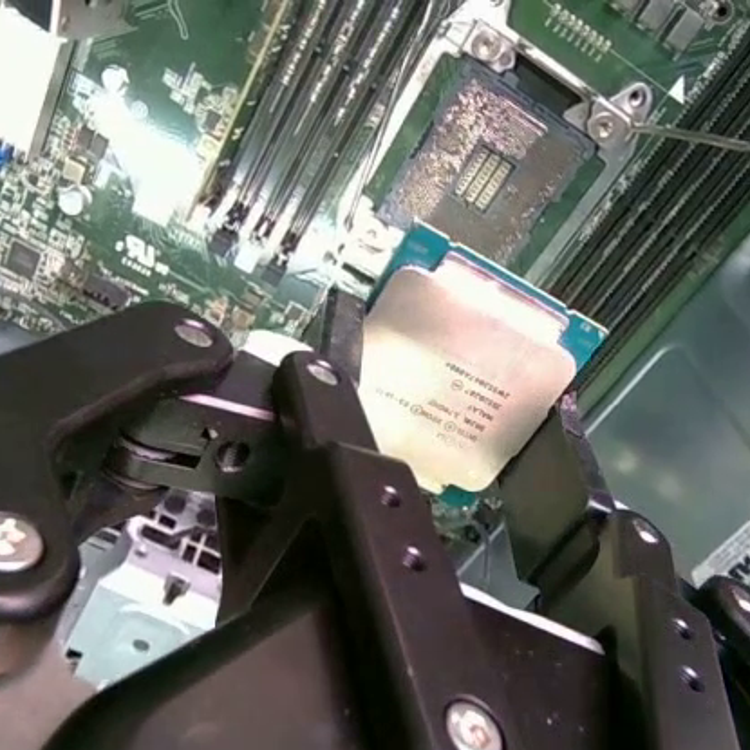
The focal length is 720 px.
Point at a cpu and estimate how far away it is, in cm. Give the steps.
Pixel: (463, 385)
Opposite edges: (366, 319), (539, 422)
Size in pixels = √((539 − 366)² + (422 − 319)²) = 201 px
Real size ≈ 4.2 cm
Distance = focal length × real size / size in pixels = 720 × 4.2 / 201 = 15.0 cm
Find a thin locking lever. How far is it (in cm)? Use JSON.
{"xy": [700, 134], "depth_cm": 22.2}
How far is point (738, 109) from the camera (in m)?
0.227
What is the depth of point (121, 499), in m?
0.100
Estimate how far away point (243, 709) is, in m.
0.061
